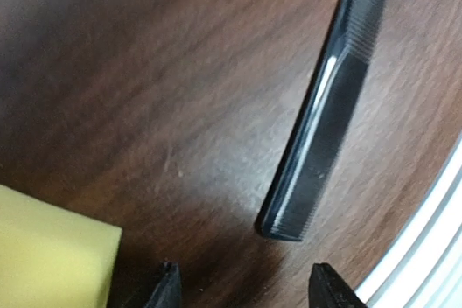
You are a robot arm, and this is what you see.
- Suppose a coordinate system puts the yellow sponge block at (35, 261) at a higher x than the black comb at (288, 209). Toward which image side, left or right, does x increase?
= left
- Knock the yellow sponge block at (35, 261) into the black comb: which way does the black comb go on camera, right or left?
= right
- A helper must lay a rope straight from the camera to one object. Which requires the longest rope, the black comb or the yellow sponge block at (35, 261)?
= the black comb
